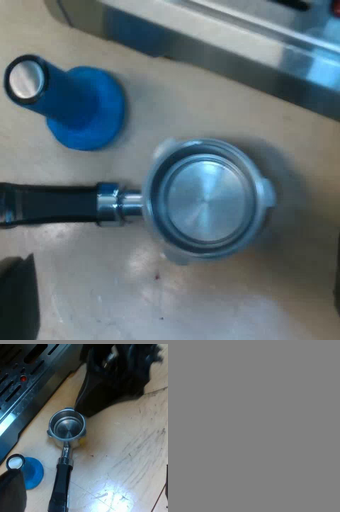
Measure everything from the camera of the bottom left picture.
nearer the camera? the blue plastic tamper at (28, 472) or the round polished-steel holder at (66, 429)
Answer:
The blue plastic tamper.
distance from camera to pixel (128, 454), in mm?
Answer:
About 355 mm.
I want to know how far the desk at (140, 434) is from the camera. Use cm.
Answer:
About 37.0 cm.
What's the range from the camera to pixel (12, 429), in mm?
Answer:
About 327 mm.
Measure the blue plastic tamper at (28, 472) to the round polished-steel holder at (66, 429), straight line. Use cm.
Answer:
About 9.4 cm.
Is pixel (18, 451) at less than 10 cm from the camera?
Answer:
No.
